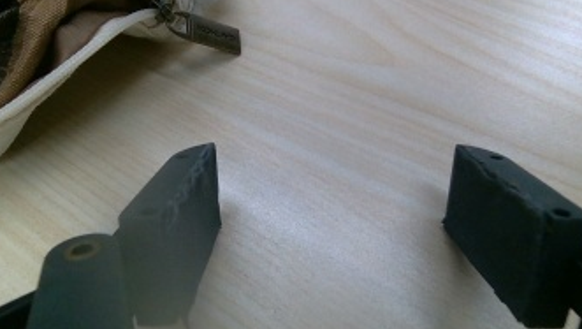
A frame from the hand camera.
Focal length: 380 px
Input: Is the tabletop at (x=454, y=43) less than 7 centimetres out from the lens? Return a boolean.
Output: False
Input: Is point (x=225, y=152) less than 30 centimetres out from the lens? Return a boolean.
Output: True
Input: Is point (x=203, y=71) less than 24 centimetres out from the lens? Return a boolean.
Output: True
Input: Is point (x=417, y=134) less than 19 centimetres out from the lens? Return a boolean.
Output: True
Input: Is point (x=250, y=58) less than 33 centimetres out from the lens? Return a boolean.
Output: True
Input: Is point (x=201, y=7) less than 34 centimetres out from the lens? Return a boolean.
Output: True
